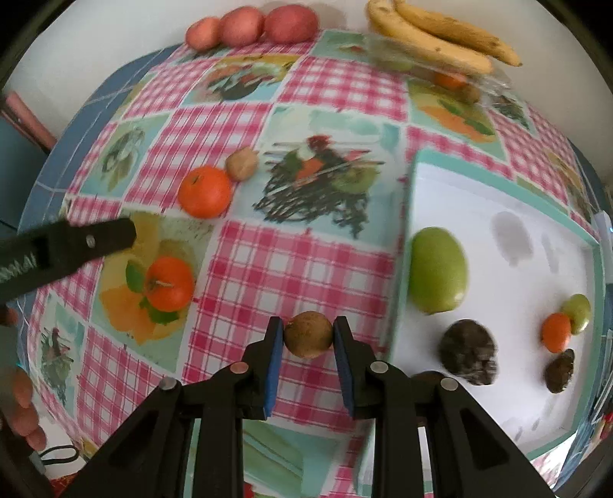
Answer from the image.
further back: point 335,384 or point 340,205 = point 340,205
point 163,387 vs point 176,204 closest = point 163,387
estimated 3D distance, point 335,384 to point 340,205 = 120 millimeters
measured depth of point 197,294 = 151 millimeters
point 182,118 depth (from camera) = 195 millimeters
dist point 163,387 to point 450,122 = 289 millimeters
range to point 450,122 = 172 millimeters
